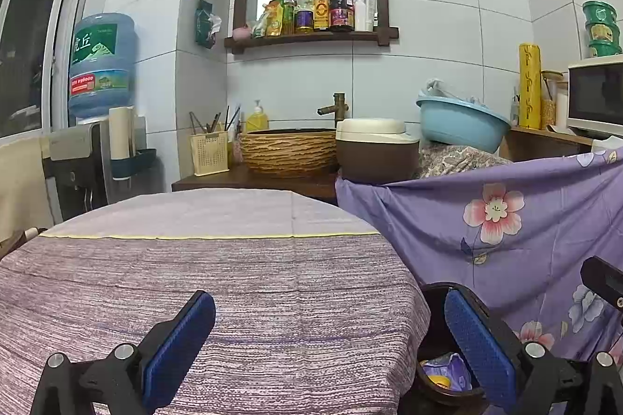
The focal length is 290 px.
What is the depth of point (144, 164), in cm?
82.6
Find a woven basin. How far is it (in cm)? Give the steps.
Location: (296, 152)
Opposite edges: (287, 129), (289, 176)
Size in pixels = √((289 − 287)² + (176 − 129)²) = 47 px
Actual size ≈ 14.5 cm
Distance = focal length × actual size ÷ size in pixels = 290 × 14.5 ÷ 47 = 89.5 cm
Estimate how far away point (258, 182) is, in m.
0.860
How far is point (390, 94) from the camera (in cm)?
114.6
